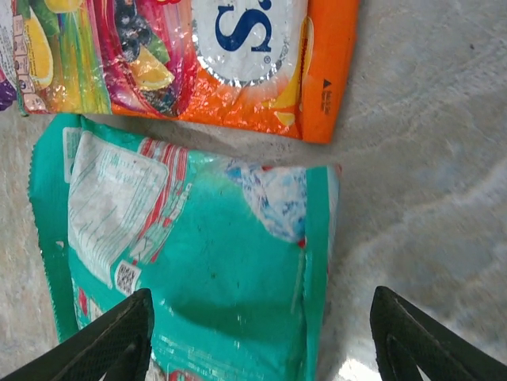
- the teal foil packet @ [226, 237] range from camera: 100 mm
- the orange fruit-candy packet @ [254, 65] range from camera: 111 mm
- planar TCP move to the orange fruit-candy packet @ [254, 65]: 3 mm left / 65 mm up
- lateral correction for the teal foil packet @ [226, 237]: 12 mm left
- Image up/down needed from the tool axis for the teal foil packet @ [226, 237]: up
